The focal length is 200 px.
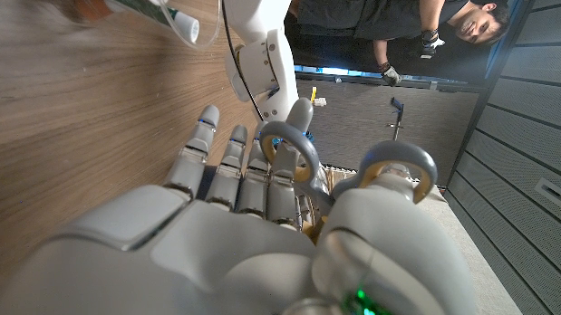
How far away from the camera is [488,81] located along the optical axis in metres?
1.736

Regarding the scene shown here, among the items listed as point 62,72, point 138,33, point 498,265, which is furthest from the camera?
point 498,265

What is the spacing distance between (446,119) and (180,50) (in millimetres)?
2288

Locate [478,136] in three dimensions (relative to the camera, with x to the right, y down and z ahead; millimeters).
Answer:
(1757, -172, 1766)

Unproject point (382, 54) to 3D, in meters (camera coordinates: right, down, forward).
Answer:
(0.790, -0.736, 1.587)

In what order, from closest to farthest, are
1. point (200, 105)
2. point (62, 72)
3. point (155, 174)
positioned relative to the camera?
point (62, 72) → point (155, 174) → point (200, 105)

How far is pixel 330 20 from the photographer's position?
4.871ft

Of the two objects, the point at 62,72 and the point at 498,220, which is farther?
the point at 498,220

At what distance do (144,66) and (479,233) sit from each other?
2287mm

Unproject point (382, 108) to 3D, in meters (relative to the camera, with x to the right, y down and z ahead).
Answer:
(0.978, -0.436, 1.946)

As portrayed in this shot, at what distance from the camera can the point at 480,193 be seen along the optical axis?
64.01 inches

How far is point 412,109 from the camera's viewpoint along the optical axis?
6.218ft

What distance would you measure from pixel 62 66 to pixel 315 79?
6.505 ft

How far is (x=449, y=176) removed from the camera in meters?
1.995

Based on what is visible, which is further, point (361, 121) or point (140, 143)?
point (361, 121)

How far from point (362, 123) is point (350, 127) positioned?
0.123m

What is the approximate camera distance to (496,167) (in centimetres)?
153.4

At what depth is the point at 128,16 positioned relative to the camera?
0.250m

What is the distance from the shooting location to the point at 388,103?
192.6cm

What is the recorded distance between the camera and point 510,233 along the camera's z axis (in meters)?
1.324

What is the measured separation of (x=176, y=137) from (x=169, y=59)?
11.2 cm

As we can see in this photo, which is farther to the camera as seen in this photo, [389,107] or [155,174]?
[389,107]

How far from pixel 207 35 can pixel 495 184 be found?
2.139 m
